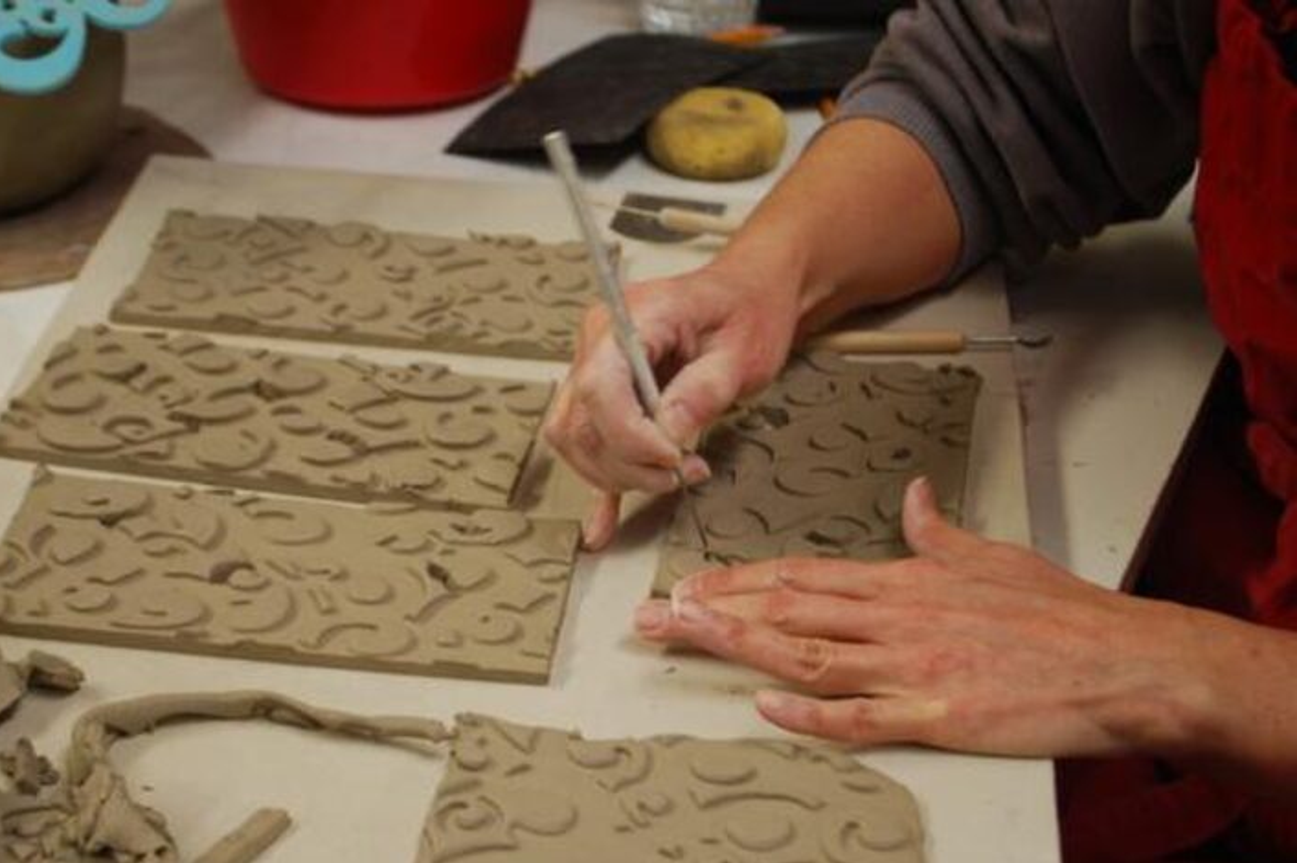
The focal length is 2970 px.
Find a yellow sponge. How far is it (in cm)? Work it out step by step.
Pixel: (717, 134)
Endpoints: (647, 138), (787, 131)
Size in the image = √((787 − 647)² + (138 − 131)²) = 140 px
Real size ≈ 6.1 cm
Depth = focal length × real size ÷ size in the image = 2970 × 6.1 ÷ 140 = 129.4 cm
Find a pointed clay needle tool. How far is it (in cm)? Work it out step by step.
Pixel: (614, 300)
Endpoints: (555, 131), (706, 553)
Size in the image = √((706 − 555)² + (553 − 131)²) = 448 px
Real size ≈ 15.4 cm
Depth = focal length × real size ÷ size in the image = 2970 × 15.4 ÷ 448 = 102.1 cm
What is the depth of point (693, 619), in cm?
97.4
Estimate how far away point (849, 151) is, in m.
1.16
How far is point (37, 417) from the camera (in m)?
1.08
